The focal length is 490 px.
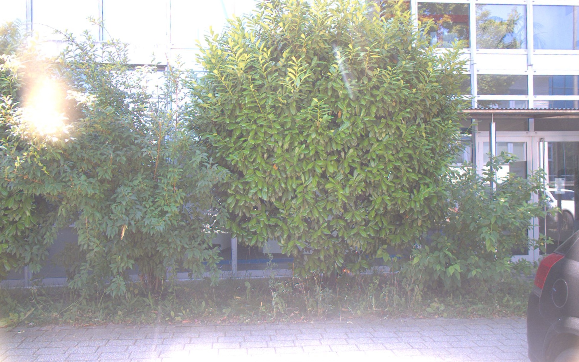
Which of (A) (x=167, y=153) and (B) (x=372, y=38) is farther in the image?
(B) (x=372, y=38)

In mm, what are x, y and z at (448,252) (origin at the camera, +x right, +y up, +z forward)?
(1954, -902, 6172)

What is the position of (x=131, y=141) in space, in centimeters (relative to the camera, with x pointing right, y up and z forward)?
(-167, 35, 498)

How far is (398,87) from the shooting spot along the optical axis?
518cm

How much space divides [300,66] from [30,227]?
321cm

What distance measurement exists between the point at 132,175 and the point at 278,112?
166cm

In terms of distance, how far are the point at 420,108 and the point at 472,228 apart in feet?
5.33

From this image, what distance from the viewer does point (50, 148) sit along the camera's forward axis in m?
4.14

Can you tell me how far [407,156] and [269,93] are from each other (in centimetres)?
164

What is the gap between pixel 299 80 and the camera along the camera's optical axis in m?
4.93

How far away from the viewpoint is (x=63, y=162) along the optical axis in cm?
429

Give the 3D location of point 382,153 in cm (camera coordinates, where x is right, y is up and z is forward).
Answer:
(95, 25, 521)

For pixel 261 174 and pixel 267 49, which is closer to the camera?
pixel 261 174

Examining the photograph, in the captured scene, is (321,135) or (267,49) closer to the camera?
(321,135)

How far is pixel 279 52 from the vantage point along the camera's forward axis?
5545 mm

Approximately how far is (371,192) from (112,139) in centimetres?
278

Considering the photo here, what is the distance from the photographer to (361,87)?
499cm

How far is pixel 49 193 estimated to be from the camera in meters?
4.24

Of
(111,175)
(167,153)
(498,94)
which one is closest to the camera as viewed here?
(167,153)

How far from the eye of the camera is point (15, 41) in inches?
212

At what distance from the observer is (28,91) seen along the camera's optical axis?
5.14 metres

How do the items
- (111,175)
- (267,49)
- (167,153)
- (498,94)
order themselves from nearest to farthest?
(167,153) → (111,175) → (267,49) → (498,94)

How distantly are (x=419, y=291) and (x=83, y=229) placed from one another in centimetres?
381
